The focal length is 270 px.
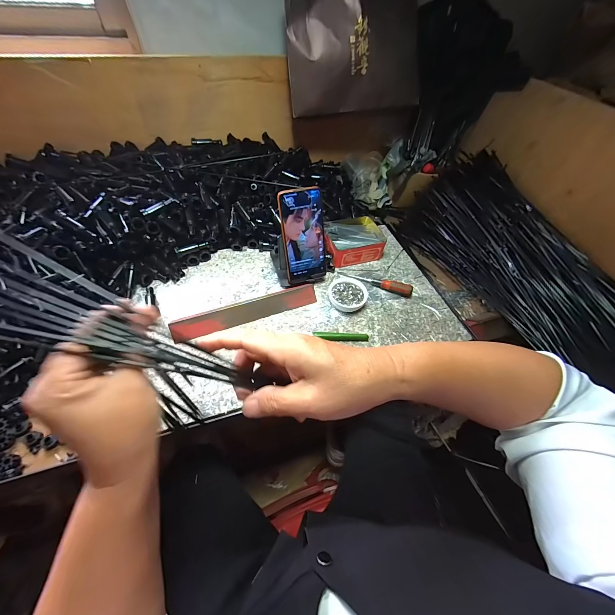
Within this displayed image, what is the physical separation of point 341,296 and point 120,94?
607 mm

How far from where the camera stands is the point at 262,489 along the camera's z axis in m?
0.96

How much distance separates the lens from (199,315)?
46.5 cm

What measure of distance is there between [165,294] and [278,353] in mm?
411

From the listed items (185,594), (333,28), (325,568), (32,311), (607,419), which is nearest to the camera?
(607,419)

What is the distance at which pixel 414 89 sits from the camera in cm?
59.3

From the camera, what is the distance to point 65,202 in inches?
20.21

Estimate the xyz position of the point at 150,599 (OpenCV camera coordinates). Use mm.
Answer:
(-125, 233, 212)

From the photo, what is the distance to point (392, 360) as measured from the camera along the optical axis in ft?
0.68

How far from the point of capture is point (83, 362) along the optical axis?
0.18 meters

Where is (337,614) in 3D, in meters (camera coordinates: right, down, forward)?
(0.025, 0.254, 0.220)

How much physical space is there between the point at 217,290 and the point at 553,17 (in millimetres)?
1240

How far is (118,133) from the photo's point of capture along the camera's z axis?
1.925 feet

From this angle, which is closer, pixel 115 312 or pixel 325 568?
pixel 115 312

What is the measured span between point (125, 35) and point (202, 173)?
315mm

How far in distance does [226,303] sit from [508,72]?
0.85 metres

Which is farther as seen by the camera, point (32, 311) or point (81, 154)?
point (81, 154)

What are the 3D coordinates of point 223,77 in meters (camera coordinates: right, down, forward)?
(-0.178, -0.492, 0.567)

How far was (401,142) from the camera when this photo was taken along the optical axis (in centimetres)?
71.5

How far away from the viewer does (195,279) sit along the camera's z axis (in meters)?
0.54

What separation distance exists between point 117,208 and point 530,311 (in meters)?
0.81

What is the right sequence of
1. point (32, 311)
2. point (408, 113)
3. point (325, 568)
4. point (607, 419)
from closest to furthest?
1. point (607, 419)
2. point (325, 568)
3. point (32, 311)
4. point (408, 113)
